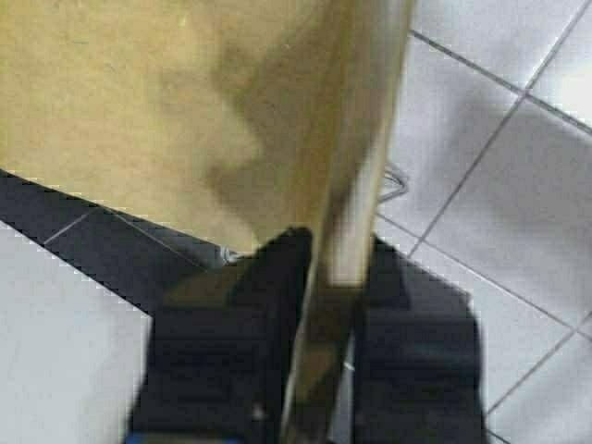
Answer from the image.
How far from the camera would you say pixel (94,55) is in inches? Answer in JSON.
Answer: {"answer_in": 20.9}
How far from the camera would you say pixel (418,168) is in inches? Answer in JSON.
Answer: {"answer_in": 38.3}
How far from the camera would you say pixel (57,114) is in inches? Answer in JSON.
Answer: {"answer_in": 22.0}
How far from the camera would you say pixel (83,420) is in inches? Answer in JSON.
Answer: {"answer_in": 33.9}
